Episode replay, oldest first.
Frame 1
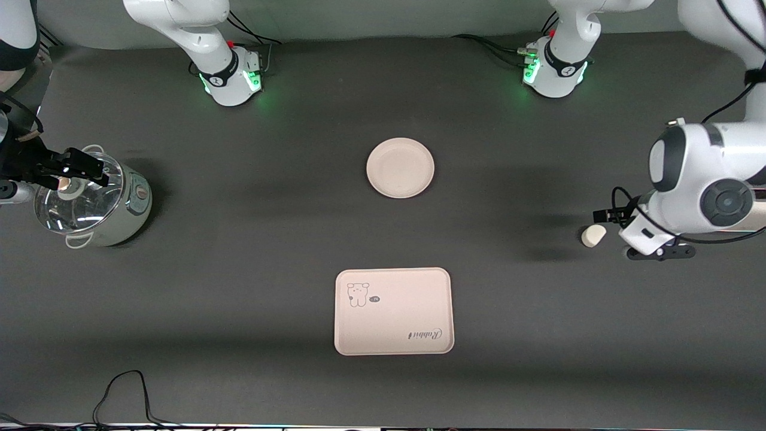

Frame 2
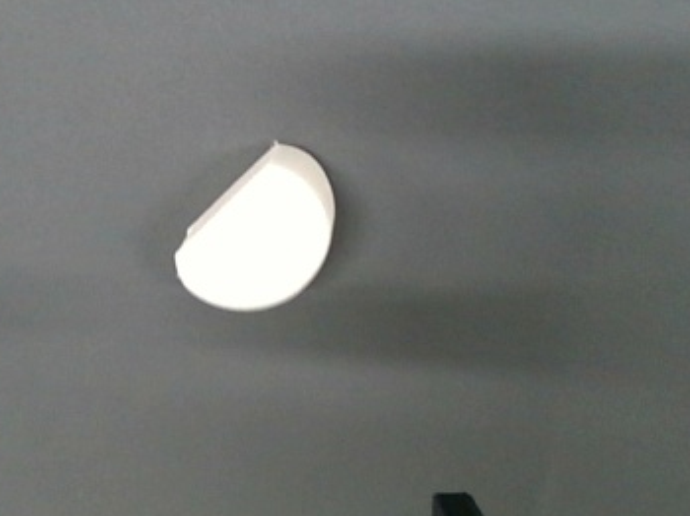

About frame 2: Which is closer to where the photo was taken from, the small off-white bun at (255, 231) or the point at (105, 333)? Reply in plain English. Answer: Comparing the small off-white bun at (255, 231) and the point at (105, 333), the smaller distance from the camera belongs to the small off-white bun at (255, 231).
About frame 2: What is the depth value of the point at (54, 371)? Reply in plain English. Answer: Relative to the camera, the point at (54, 371) sits at a depth of 333 millimeters.
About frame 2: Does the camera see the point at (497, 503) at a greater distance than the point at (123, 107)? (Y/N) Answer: Y
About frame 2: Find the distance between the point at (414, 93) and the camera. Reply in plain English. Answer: The range from the camera to the point at (414, 93) is 277 millimeters.
